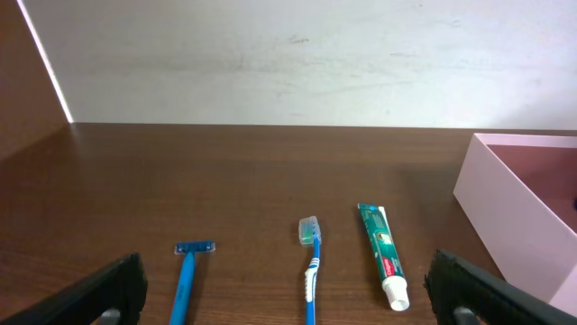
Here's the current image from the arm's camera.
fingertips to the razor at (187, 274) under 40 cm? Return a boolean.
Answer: true
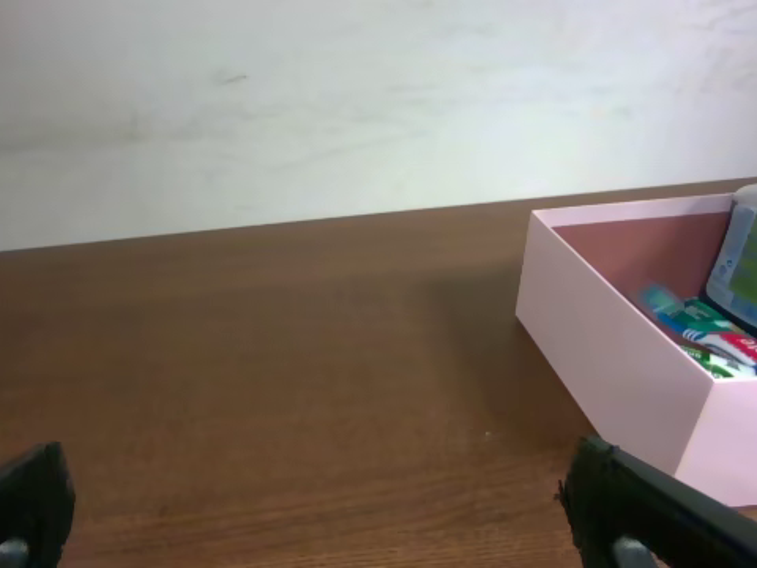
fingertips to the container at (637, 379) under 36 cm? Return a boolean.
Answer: true
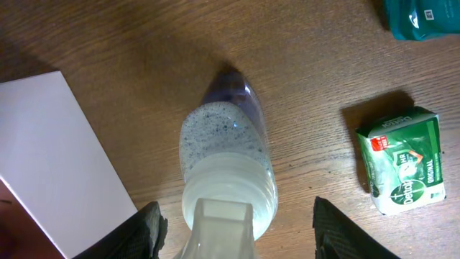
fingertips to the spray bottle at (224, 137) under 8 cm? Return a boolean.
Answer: true
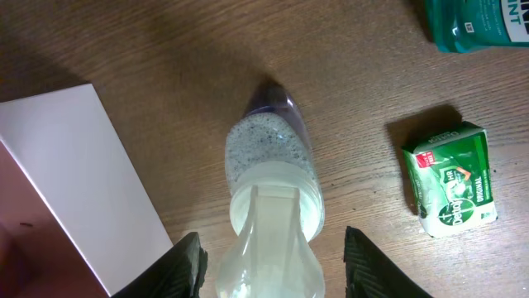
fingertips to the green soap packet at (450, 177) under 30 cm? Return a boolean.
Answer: true
